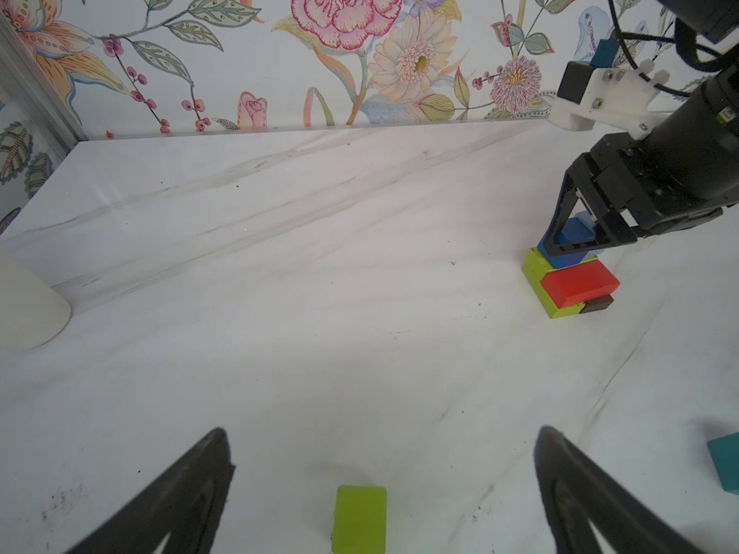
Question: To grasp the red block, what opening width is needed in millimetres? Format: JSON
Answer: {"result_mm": 32}

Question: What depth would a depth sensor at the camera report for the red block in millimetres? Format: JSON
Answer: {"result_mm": 286}

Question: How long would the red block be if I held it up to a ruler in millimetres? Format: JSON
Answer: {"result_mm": 63}

